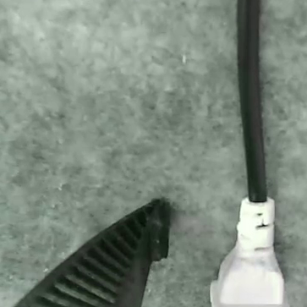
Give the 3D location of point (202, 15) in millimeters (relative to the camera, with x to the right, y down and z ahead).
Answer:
(12, -34, 93)

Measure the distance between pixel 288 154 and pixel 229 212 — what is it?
25 millimetres

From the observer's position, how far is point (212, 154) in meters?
0.108

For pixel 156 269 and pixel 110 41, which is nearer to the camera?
pixel 110 41

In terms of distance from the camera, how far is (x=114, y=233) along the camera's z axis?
108 millimetres

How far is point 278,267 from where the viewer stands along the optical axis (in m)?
0.113

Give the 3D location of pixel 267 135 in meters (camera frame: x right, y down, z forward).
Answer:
(0.031, -0.005, 0.103)

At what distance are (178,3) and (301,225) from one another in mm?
73

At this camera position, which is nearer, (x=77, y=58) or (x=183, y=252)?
(x=77, y=58)

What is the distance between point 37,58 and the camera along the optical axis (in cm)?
10.4

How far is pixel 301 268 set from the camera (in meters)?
0.119

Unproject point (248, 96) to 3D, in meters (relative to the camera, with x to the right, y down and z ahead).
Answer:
(0.025, -0.015, 0.098)

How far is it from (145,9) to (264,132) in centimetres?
4.5

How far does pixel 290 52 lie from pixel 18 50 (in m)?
0.070

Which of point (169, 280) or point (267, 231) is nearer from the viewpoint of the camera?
point (267, 231)

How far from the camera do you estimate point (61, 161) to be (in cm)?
11.5

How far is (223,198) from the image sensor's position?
0.370ft

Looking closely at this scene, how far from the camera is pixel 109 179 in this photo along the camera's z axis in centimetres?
11.5

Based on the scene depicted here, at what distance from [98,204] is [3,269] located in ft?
0.143

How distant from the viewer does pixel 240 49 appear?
9.4 centimetres

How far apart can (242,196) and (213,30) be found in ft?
0.159
